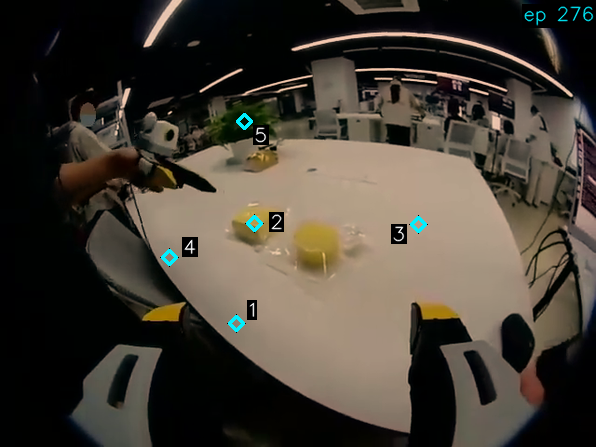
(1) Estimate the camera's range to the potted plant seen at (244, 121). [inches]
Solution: approx. 33.0 inches
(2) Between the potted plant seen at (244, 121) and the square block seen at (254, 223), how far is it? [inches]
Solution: approx. 27.0 inches
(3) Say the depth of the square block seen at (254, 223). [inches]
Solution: approx. 15.3 inches
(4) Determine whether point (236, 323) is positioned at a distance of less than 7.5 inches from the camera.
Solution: no
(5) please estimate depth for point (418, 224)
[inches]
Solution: approx. 14.7 inches
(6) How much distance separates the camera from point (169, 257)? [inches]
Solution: approx. 15.6 inches
